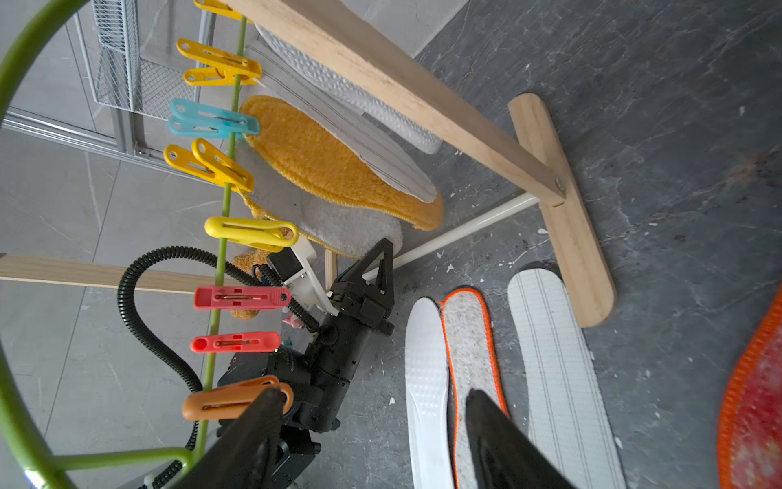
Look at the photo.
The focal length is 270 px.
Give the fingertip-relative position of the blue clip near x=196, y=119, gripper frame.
12.1 centimeters to the left, 7.6 centimeters up, 13.5 centimeters forward
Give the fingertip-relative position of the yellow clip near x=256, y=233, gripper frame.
8.3 centimeters to the left, 1.1 centimeters up, 10.8 centimeters forward
